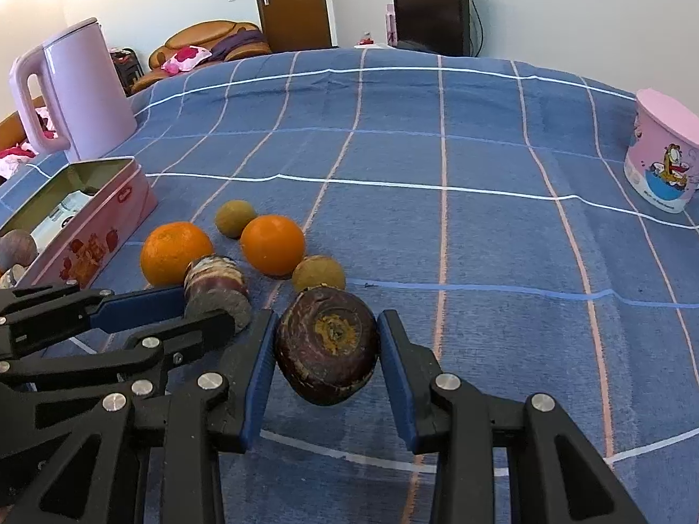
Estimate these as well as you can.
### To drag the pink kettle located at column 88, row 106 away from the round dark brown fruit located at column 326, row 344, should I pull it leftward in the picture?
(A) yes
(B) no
(A) yes

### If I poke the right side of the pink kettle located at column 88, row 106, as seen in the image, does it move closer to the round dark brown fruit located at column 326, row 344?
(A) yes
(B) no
(B) no

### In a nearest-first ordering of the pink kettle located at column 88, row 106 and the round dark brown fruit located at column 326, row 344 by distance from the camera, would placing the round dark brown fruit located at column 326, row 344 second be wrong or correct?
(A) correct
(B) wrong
(B) wrong

